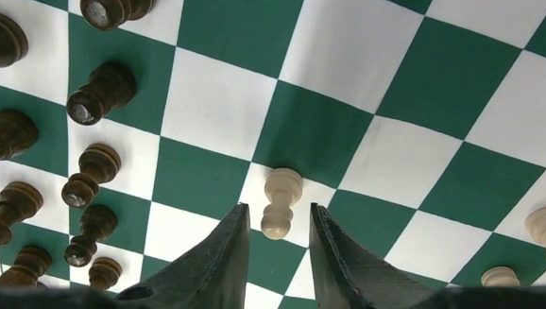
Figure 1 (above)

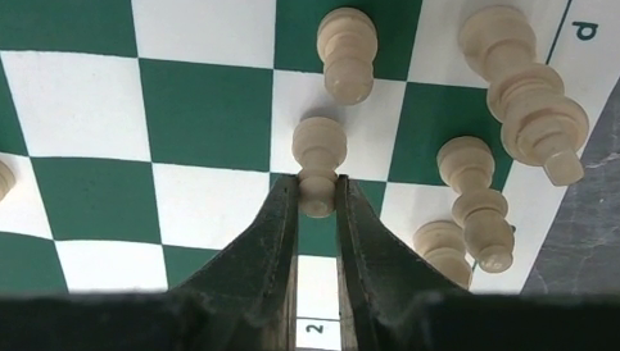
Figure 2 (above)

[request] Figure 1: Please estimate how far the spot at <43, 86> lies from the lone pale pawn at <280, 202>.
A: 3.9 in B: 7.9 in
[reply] A: 3.9 in
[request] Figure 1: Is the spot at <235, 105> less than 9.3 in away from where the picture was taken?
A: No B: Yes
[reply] B: Yes
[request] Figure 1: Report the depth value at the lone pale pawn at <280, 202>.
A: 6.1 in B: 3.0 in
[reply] A: 6.1 in
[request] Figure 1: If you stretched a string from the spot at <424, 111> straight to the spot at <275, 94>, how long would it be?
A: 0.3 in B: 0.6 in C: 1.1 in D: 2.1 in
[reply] D: 2.1 in
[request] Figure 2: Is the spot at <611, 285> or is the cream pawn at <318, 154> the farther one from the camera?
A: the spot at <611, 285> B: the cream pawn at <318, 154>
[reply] A: the spot at <611, 285>
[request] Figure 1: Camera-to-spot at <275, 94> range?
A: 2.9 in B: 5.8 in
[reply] B: 5.8 in
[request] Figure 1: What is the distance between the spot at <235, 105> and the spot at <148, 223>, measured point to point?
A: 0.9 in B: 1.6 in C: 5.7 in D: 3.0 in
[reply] D: 3.0 in
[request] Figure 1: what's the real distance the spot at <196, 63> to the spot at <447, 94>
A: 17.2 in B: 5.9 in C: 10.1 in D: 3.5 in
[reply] D: 3.5 in
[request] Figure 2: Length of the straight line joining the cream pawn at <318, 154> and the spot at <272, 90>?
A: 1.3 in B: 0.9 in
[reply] B: 0.9 in
